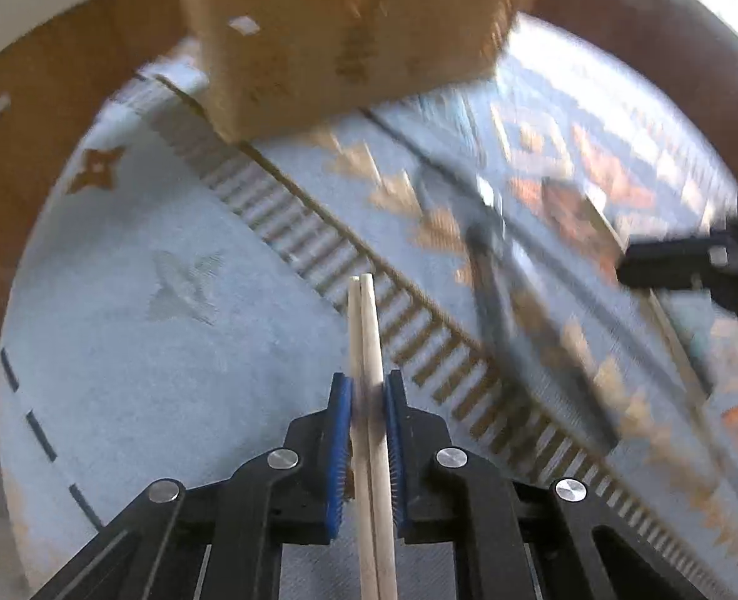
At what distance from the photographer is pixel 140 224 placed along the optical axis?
0.157 m

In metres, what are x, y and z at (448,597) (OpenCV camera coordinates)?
(0.031, 0.116, 0.115)

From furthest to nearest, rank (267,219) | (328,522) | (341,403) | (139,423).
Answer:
(267,219) → (139,423) → (341,403) → (328,522)

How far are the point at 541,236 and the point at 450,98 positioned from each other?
3.94 inches

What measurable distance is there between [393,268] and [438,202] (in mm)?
42

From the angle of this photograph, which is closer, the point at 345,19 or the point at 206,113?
the point at 345,19

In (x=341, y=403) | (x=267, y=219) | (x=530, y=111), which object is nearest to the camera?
(x=341, y=403)

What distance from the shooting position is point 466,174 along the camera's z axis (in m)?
0.184

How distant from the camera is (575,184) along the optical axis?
192mm

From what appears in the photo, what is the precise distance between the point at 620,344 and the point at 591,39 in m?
0.666

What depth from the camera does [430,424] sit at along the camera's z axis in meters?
0.093

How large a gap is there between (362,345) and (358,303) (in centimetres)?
1.6

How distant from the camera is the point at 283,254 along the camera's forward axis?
159 mm

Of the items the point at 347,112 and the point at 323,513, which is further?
the point at 347,112

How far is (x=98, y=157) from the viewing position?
0.168 m

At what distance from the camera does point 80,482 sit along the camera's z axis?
0.115 metres

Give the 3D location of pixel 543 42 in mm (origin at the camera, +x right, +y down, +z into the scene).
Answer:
(150, -218, 249)

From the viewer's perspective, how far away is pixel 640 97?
248 mm

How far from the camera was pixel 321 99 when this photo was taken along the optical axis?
0.174 meters

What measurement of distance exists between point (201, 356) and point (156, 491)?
0.082 metres

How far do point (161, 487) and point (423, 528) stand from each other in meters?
0.054

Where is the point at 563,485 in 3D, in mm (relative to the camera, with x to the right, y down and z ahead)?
(40, 38, 65)

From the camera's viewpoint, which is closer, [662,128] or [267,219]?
[267,219]
